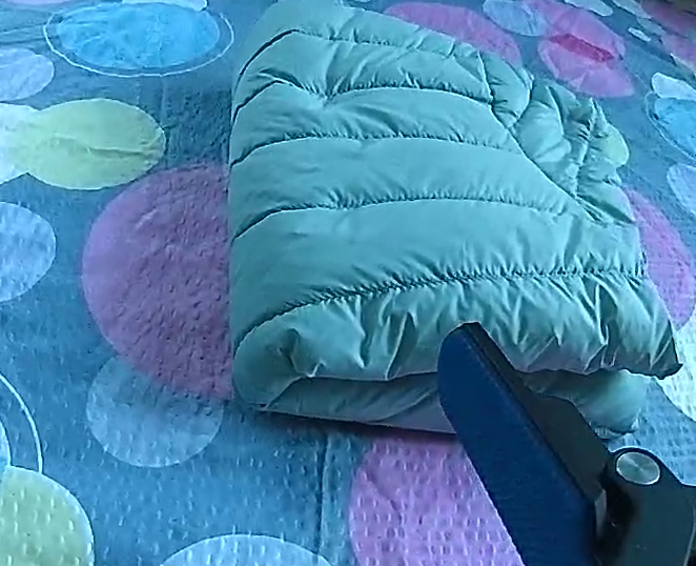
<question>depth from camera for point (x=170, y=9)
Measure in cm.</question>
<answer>54.0 cm.</answer>
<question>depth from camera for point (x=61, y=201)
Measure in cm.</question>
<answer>34.3 cm.</answer>
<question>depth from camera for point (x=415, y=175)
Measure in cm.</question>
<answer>30.0 cm.</answer>
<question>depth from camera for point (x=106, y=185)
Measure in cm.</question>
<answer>36.2 cm.</answer>
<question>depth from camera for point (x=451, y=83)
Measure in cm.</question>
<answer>37.2 cm.</answer>
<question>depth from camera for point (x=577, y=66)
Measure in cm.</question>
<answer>63.8 cm.</answer>
